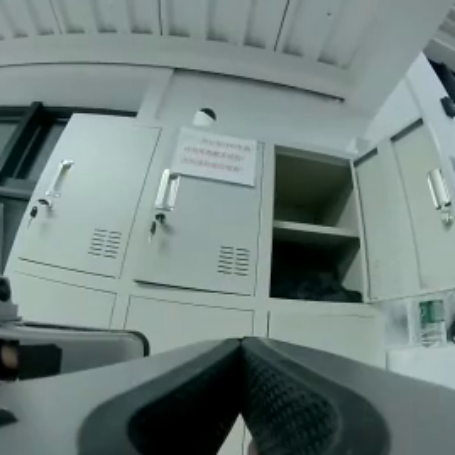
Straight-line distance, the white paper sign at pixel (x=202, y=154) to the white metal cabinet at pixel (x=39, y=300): 51.3 cm.
